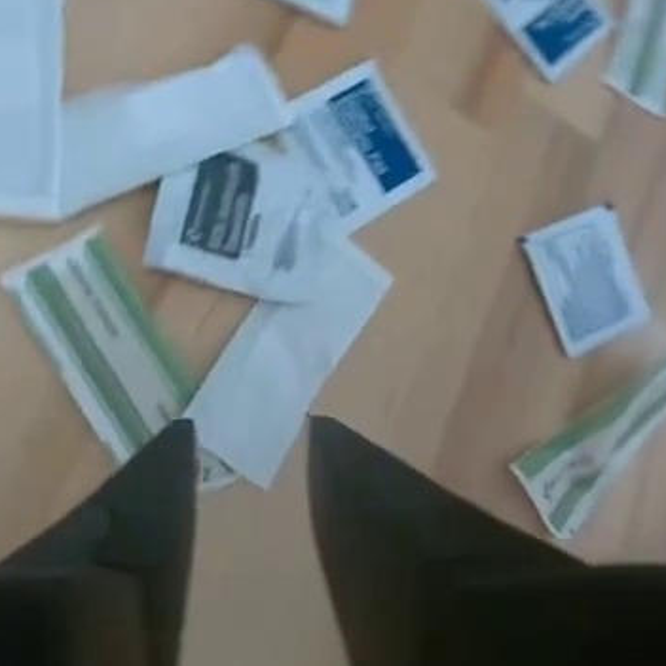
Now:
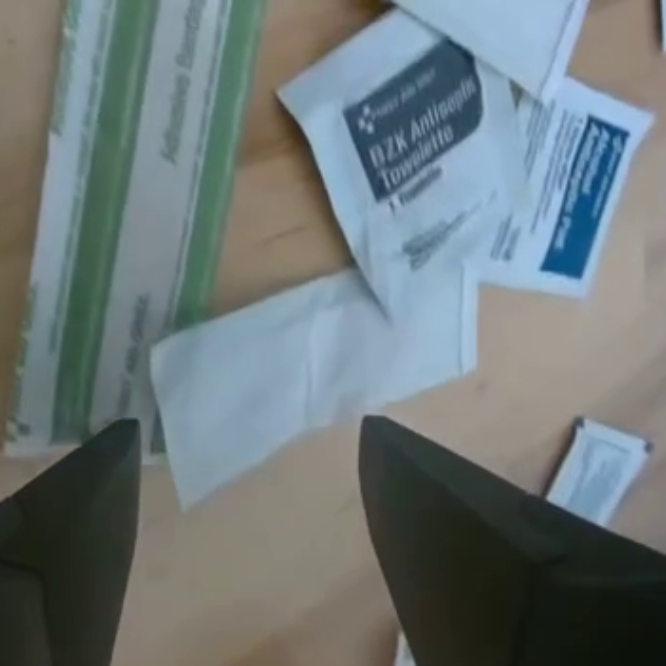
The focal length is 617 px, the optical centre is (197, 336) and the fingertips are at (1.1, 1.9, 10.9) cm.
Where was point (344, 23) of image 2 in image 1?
[145, 208]
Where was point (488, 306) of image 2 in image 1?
[368, 242]
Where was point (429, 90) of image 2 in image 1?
[212, 191]
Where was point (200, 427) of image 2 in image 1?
[240, 440]
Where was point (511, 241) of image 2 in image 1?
[347, 198]
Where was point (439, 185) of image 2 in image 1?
[263, 221]
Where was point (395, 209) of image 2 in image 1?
[250, 254]
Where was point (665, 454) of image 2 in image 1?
[640, 194]
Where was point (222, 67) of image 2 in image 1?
[107, 279]
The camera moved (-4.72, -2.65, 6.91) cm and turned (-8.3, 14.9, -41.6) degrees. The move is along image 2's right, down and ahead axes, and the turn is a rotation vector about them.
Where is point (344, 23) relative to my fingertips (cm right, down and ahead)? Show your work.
Match in image 1: (145, 208)
Lens distortion: small
With the camera's turn undone = (145, 208) rotated by (8.3, -14.9, 41.6) degrees = (127, 51)
Disparity in x = 127 - 344 = -217 px
Pixels from centre = 127 - 197 = -70 px
Depth = (focal length · move right - pixels from centre · move ahead) / disparity = (617 · (-4.72) - (-70) · 6.91) / (-217) = (-2912.24 - (-483.7)) / (-217) = -2428.54 / (-217) = 11.2 cm
Right of the camera = (x - centre x) · depth / focal length = (344 - 197) · 11.2 / 617 = 2.7 cm
Down from the camera = (y - centre y) · depth / focal length = (23 - 336) · 11.2 / 617 = -5.7 cm
From the fingertips = (right, down, depth) - fingertips = (2.7, -5.7, 11.2) - (1.1, 1.9, 10.9) = (1.6, -7.6, 0.3) cm
Between the fingers? no
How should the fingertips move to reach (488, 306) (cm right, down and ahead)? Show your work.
Match in image 1: (368, 242)
Lens distortion: small
With the camera's turn undone = (368, 242) rotated by (8.3, -14.9, 41.6) degrees = (267, 242)
Disparity in x = 267 - 488 = -221 px
Pixels from centre = 267 - 197 = 70 px
Depth = (focal length · move right - pixels from centre · move ahead) / disparity = (617 · (-4.72) - 70 · 6.91) / (-221) = (-2912.24 - 483.7) / (-221) = -3395.94 / (-221) = 15.4 cm
Right of the camera = (x - centre x) · depth / focal length = (488 - 197) · 15.4 / 617 = 7.3 cm
Down from the camera = (y - centre y) · depth / focal length = (306 - 336) · 15.4 / 617 = -0.7 cm
From the fingertips = (right, down, depth) - fingertips = (7.3, -0.7, 15.4) - (1.1, 1.9, 10.9) = (6.2, -2.6, 4.5) cm
Between the fingers? no
